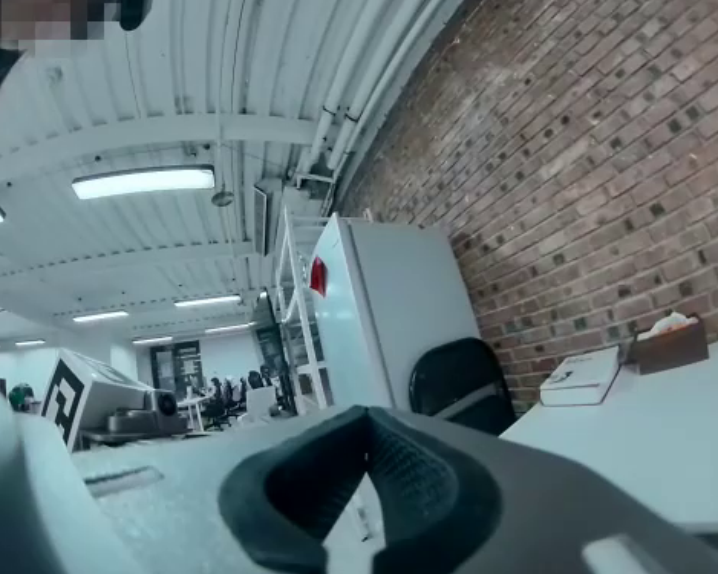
> If you stretched a string from pixel [558, 195] straight to pixel [426, 224], how long would it be?
About 2.4 ft.
> If you stretched a string from pixel [239, 335] straight to pixel [354, 173], how long would it be?
About 11.9 ft.
> If you stretched a string from pixel [378, 176] straight to pixel [265, 254], how long would it be?
About 6.7 ft.
> From where this photo was taken, how far away is pixel [265, 254]?
About 10.1 ft.
> Depth-wise, which is further back, pixel [426, 224] or pixel [378, 176]?
Pixel [378, 176].
> How far away from the viewer does pixel [354, 173] sit?
About 6.7 ft.
